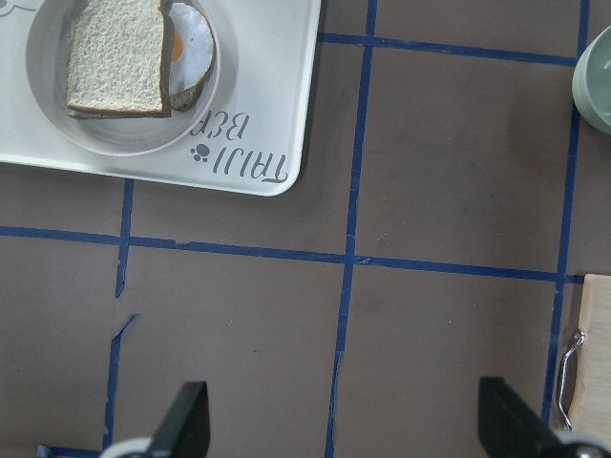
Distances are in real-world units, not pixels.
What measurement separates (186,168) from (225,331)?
7.18 inches

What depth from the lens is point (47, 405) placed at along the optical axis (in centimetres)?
47.6

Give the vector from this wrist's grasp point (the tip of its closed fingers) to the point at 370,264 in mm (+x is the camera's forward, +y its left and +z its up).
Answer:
(327, -58, 18)

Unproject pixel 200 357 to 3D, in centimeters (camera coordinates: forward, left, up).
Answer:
(48.2, 11.7, -13.9)

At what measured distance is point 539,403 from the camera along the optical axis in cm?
49.5

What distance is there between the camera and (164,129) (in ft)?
1.576

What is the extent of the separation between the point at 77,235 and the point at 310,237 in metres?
0.251

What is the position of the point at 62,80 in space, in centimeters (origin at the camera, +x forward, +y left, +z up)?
(47.6, 26.4, 16.0)

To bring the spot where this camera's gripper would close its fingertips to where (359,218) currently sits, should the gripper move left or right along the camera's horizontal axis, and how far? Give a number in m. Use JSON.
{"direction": "right", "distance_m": 0.045}

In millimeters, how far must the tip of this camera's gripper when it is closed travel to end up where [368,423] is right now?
371

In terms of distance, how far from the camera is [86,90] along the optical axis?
449 mm

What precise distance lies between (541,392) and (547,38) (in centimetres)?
39.2

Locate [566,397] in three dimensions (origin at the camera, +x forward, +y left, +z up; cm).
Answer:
(49.3, -28.9, -18.8)

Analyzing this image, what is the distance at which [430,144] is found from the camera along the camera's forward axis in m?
0.485

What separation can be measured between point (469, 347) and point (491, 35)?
0.343 meters

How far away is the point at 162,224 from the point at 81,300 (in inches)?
4.62

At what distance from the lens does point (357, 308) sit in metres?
0.488

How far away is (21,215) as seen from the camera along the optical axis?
0.478 meters

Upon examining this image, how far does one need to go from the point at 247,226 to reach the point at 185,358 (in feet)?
0.517

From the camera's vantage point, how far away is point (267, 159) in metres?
0.481

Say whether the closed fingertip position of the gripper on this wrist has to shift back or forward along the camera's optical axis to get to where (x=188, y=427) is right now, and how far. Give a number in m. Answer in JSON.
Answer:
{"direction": "back", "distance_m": 0.038}

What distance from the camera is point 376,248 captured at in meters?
0.487
